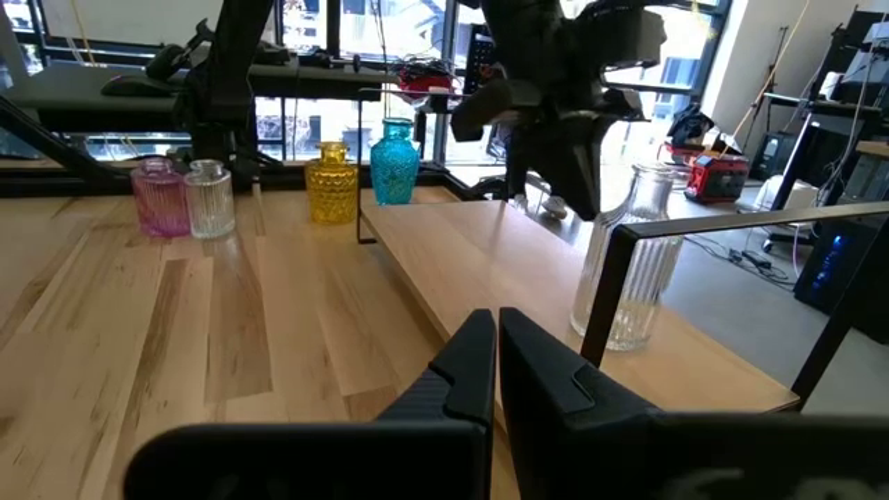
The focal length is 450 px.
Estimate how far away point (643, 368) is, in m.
0.307
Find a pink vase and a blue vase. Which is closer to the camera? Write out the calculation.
Pink vase: at (159, 188), depth ≈ 49.8 cm
Blue vase: at (393, 153), depth ≈ 63.4 cm
Depths: 49.8 < 63.4
Closer to the camera: pink vase
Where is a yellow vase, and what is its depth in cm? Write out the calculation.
Pixel: (331, 175)
Edges: (331, 142), (331, 222)
Span in the image = 222 - 142 = 80 px
True span ≈ 11.3 cm
Depth = focal length × true span / span in the image = 450 × 11.3 / 80 = 63.6 cm
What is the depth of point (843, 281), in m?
2.294
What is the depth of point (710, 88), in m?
4.391
